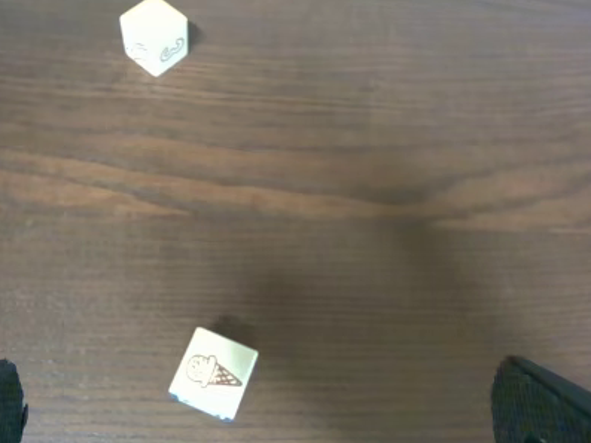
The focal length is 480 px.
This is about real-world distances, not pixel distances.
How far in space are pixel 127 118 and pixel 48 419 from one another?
6.77 inches

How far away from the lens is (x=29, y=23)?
0.996 feet

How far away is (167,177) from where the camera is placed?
0.274 meters

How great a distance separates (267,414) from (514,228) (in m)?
0.184

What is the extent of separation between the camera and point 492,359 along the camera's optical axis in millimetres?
264

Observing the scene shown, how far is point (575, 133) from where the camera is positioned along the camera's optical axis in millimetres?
345

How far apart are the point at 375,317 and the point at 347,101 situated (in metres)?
0.143

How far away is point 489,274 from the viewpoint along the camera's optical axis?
28.5 centimetres

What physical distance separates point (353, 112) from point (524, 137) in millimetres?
116

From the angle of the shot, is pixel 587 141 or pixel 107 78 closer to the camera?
pixel 107 78

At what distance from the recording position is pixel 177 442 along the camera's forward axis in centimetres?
21.8

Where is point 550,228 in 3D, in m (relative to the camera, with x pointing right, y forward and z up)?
(0.153, 0.307, -0.004)

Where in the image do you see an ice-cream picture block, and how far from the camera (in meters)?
(212,372), 0.205 meters

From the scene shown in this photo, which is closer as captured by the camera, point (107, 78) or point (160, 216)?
point (160, 216)

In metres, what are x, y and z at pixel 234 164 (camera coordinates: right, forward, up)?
(-0.037, 0.286, 0.034)

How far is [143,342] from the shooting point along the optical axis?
0.765 ft

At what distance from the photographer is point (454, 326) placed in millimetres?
268

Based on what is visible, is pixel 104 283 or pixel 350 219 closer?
pixel 104 283
